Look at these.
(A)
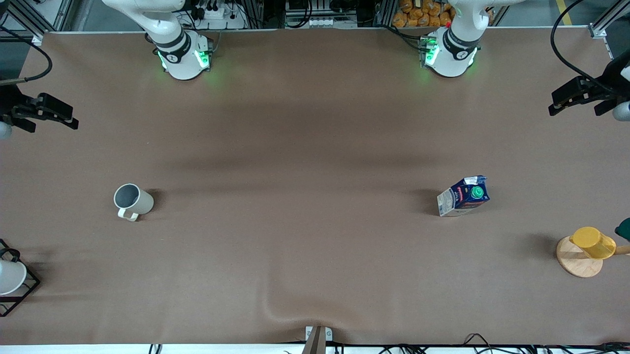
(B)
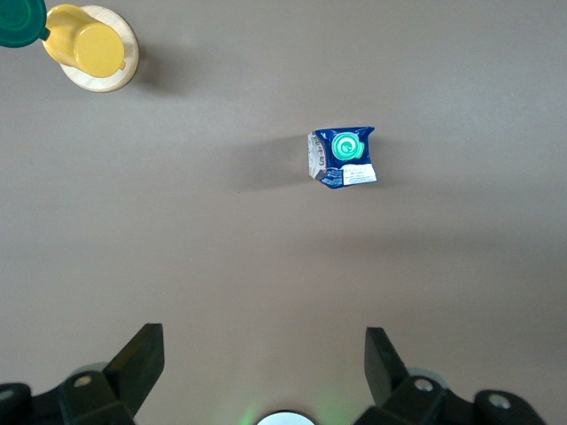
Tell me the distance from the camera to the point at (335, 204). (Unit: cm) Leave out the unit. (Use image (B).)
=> 61.7
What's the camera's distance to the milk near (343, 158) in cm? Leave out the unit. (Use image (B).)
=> 40.5
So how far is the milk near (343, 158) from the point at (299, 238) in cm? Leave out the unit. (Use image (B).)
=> 25.4
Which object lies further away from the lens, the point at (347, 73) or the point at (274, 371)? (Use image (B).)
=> point at (274, 371)
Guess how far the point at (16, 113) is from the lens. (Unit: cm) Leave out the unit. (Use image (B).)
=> 58.7
